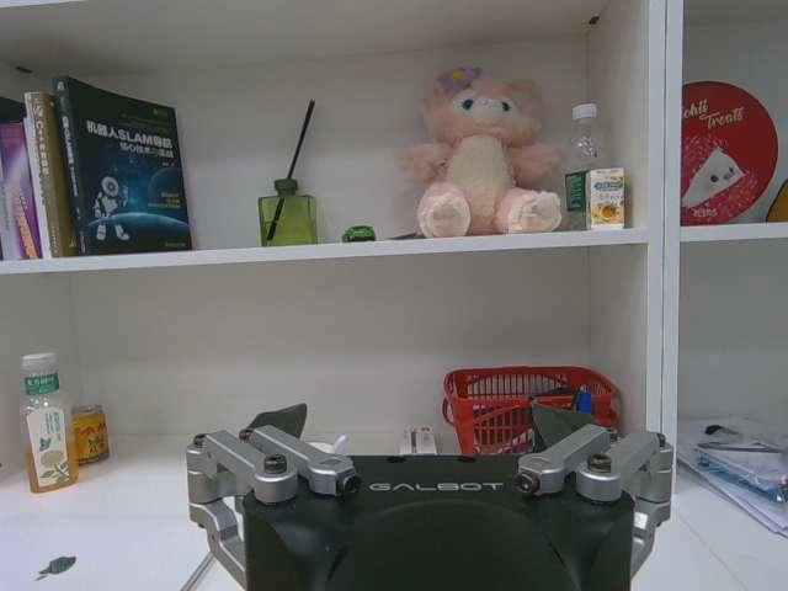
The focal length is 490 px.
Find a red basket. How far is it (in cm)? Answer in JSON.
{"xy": [490, 400], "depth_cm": 69.0}
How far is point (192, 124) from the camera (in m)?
0.862
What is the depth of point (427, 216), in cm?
64.4
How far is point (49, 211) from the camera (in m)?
0.697
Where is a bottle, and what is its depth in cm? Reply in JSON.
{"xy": [47, 430], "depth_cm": 71.2}
